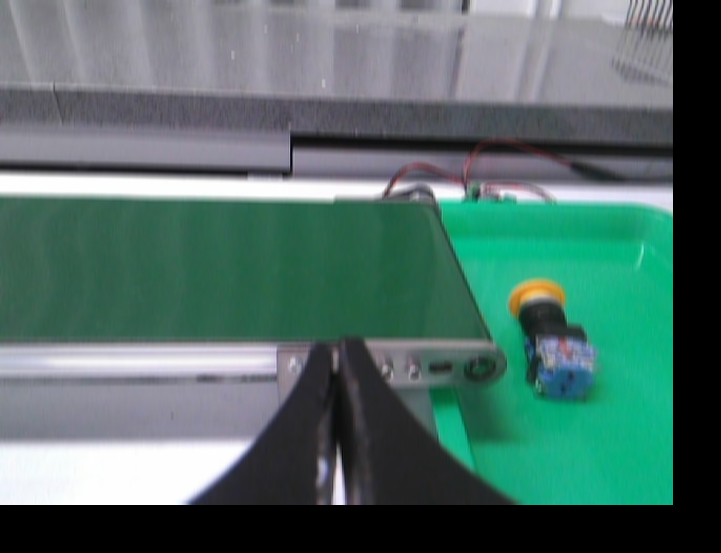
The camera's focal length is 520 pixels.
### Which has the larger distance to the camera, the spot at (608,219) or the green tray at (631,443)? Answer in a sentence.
Comparing the spot at (608,219) with the green tray at (631,443), the object at greater depth is the spot at (608,219).

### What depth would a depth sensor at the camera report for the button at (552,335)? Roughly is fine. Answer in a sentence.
The distance from the camera to the button at (552,335) is 32 cm.

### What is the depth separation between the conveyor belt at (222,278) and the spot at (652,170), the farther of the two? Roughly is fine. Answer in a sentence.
Along the viewing axis, the spot at (652,170) lies beyond the conveyor belt at (222,278) by 29 cm.

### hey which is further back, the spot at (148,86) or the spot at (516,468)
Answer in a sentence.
Out of the spot at (148,86) and the spot at (516,468), the one further from the camera is the spot at (148,86).

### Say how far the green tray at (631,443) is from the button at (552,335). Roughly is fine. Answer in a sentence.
Going straight from the green tray at (631,443) to the button at (552,335) covers 7 cm.

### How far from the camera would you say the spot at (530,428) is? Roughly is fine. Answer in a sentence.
The spot at (530,428) lies at roughly 30 cm from the camera.

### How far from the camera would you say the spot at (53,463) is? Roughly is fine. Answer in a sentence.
Measured from the camera, the spot at (53,463) is 27 cm away.

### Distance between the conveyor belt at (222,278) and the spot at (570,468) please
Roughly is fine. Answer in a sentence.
The conveyor belt at (222,278) and the spot at (570,468) sit about 22 cm from each other.

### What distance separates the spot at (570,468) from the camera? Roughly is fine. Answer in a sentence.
Looking through the camera, the spot at (570,468) is about 28 cm away.

